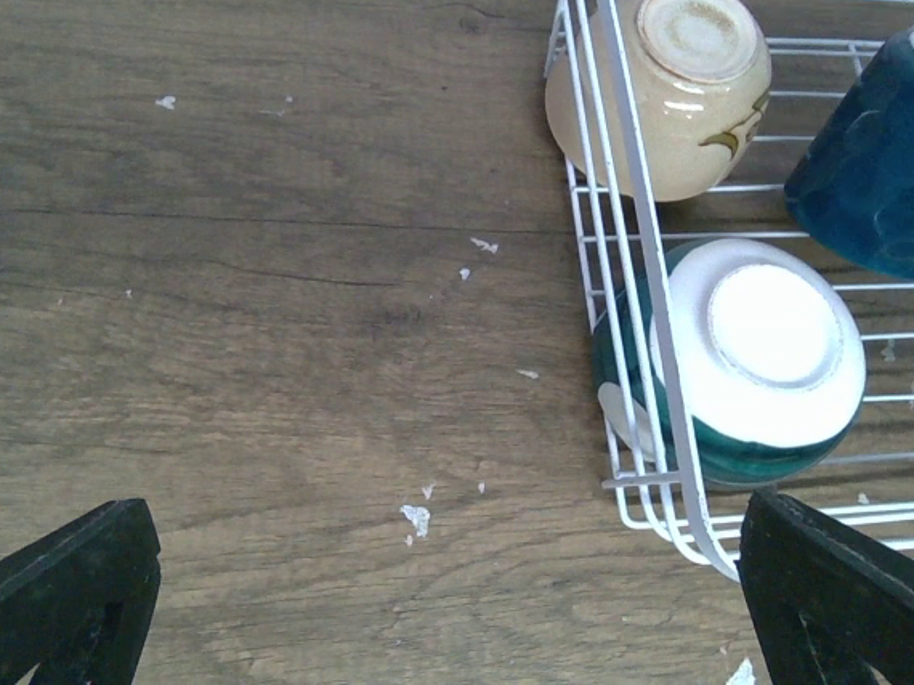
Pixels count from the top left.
Q1. Panning which way, left or right, would bring the rack at [863, 485] through the centre of the view before it exits?
Options: left | right
A1. right

Q2. I want a half-size crop that excludes the part of the rack at [863, 485]. Which half do I discard, right or left?
Options: left | right
A2. right

